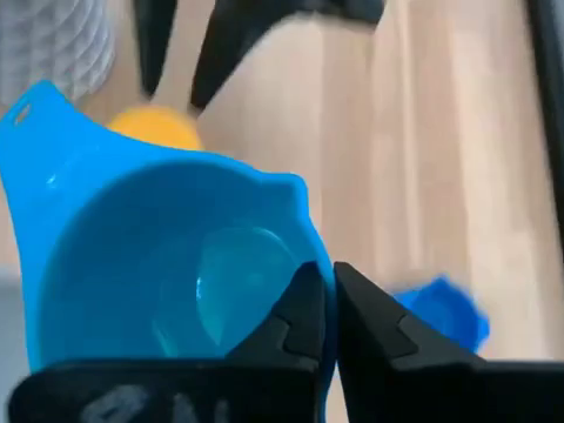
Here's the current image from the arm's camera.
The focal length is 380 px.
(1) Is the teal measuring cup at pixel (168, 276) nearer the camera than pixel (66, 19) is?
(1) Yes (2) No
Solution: 1
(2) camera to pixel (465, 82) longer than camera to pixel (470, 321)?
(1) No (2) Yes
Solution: 2
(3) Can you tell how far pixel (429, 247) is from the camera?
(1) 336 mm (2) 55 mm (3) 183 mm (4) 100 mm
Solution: 1
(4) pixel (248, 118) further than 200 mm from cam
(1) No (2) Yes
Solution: 2
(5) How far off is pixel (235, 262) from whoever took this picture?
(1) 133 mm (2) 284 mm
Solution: 1
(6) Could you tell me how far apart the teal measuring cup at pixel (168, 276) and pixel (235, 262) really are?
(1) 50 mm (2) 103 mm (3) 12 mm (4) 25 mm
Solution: 4
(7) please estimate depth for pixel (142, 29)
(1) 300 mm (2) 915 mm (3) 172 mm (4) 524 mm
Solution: 3
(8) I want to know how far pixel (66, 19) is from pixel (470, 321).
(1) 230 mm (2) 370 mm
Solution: 2
